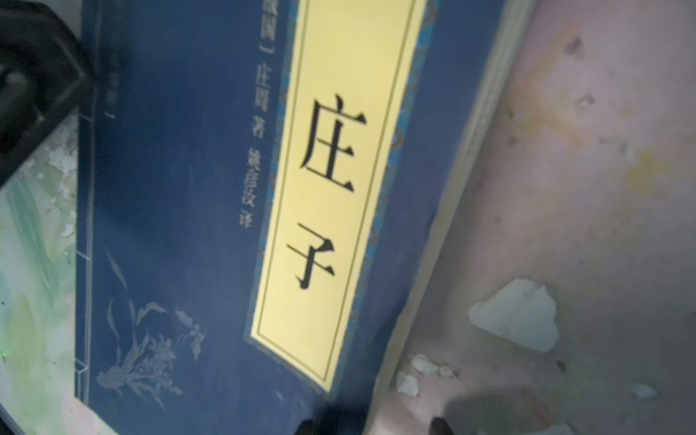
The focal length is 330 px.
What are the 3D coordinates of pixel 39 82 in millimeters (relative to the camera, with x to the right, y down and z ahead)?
(-91, -37, 103)

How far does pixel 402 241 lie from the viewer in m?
0.08

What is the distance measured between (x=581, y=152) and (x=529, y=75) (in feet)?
0.06

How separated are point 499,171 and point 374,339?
0.165 feet

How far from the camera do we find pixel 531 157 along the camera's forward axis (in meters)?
0.07

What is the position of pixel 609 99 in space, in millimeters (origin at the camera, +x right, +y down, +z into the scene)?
(54, -23, 68)

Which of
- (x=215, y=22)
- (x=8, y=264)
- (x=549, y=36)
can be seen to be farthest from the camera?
(x=8, y=264)

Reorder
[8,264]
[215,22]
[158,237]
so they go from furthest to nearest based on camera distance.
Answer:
[8,264] > [158,237] > [215,22]

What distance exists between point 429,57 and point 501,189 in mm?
32

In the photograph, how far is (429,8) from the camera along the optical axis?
0.07m

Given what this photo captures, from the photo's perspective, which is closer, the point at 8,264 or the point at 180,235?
the point at 180,235

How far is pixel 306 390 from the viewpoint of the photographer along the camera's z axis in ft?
0.32

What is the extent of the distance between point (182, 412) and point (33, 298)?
11.0cm

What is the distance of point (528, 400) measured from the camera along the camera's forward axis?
0.08 m

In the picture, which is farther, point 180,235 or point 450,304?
point 180,235

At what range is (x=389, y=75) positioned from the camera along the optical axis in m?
0.07

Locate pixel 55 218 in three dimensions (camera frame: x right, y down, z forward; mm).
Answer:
(-131, 1, 153)

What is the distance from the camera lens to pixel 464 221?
8.2 centimetres

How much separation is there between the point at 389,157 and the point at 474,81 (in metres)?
0.02

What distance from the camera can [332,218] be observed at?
8.4cm

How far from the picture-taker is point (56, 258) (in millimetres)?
157

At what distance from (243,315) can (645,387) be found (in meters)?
0.11

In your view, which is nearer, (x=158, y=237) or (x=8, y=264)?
(x=158, y=237)
